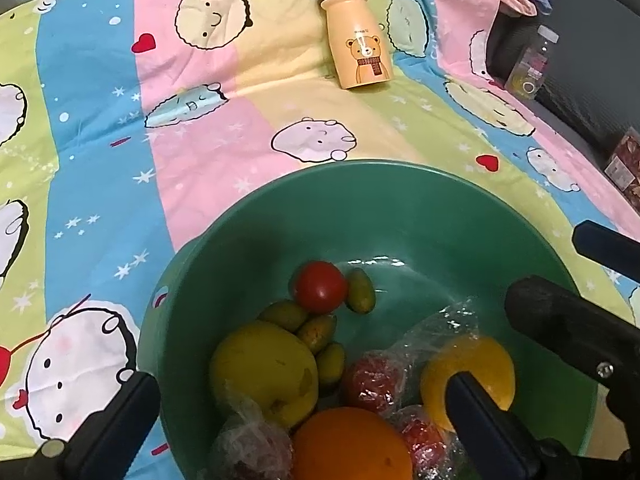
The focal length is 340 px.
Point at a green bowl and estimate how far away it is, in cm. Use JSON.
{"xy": [361, 225], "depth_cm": 21.3}
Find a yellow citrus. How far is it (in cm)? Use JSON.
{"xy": [486, 363], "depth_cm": 15.1}
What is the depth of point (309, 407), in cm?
15.4
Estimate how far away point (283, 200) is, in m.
0.181
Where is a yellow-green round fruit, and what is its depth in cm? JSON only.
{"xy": [262, 378], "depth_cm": 14.5}
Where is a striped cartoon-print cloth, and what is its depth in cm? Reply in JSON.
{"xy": [81, 135], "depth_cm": 32.0}
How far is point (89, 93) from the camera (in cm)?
29.4
